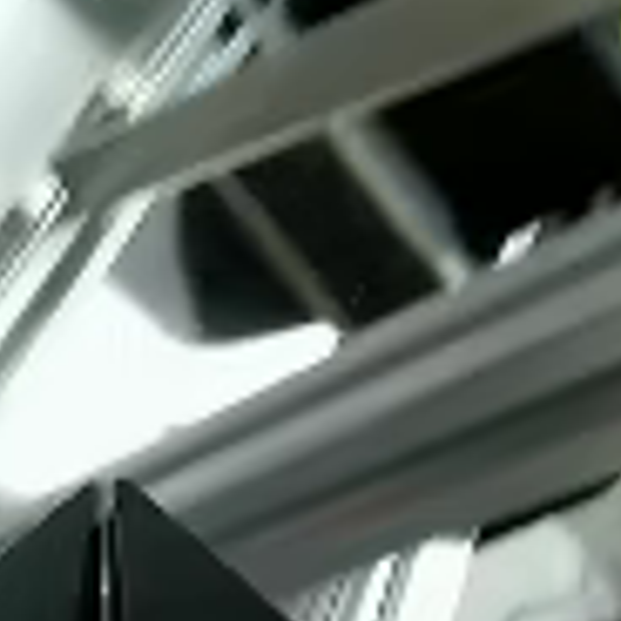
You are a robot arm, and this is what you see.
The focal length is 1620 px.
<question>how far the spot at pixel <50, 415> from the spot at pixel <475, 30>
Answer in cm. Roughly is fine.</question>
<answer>13</answer>
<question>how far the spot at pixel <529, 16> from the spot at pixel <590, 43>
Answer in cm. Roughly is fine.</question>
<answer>20</answer>
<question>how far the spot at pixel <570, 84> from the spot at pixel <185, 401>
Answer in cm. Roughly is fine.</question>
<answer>18</answer>
